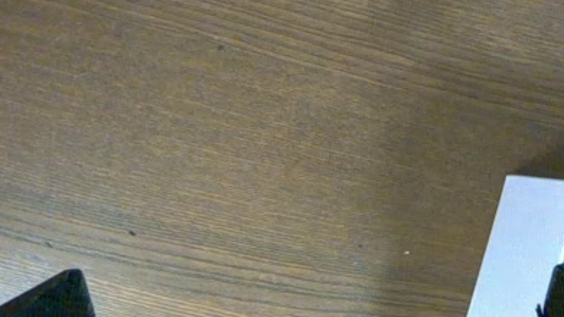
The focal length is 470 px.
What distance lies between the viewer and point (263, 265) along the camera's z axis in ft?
1.086

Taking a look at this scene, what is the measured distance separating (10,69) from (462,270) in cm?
34.8

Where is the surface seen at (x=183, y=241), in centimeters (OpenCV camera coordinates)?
(-6.7, 5.7, 33.5)

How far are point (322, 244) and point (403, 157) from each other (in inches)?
3.25

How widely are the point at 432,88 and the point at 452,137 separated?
3.8cm

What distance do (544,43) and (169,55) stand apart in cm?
27.1

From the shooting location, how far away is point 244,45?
0.334m

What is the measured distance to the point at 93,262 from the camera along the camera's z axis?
1.112 feet

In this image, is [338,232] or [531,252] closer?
[531,252]

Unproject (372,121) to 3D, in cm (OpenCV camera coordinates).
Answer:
(6.5, -2.6, 32.7)

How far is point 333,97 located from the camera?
0.329m

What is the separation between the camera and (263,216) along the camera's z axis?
33.1cm

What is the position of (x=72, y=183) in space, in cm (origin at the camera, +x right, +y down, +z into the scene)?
(-14.4, 1.7, 34.1)

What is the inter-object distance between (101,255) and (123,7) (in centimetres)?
17.5

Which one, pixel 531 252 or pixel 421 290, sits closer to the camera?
pixel 531 252

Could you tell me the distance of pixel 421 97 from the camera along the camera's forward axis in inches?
12.80

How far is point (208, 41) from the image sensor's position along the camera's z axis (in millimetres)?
336

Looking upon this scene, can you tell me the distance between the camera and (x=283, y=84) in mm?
332

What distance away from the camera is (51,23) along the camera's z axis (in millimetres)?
344

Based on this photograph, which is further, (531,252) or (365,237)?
(365,237)

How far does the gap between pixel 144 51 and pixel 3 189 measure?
0.449ft
